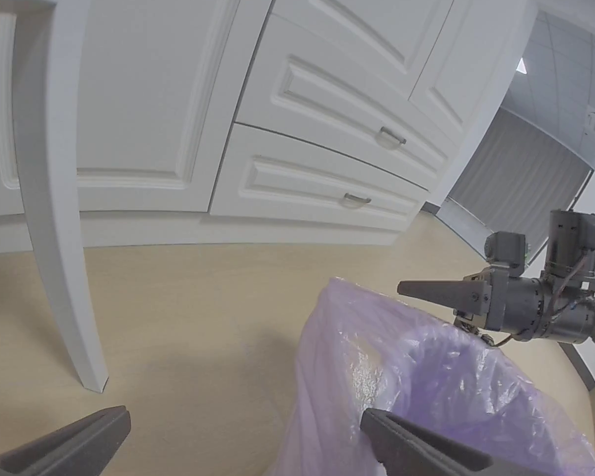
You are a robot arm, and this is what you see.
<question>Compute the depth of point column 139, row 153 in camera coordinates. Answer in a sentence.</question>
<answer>Looking through the camera, point column 139, row 153 is about 34.5 cm away.</answer>
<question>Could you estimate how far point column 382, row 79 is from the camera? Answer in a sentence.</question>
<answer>The camera's distance to point column 382, row 79 comes out to 51.4 cm.</answer>
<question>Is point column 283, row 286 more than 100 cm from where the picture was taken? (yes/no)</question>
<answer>No.</answer>
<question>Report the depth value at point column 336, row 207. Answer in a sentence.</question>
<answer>The z-distance from the camera to point column 336, row 207 is 69.5 cm.</answer>
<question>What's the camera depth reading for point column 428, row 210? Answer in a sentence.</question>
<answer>From the lens, point column 428, row 210 is about 238.4 cm away.</answer>
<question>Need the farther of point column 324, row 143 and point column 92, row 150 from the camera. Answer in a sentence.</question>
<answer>Seen from the camera, of point column 324, row 143 and point column 92, row 150 the further one is point column 324, row 143.</answer>
